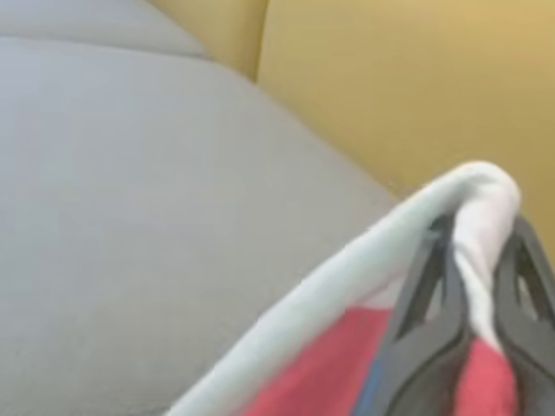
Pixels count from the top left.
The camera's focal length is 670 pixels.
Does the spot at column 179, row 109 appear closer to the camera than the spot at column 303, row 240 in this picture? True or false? false
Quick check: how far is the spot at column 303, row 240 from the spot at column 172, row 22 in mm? 1348
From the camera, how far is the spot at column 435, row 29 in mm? 967
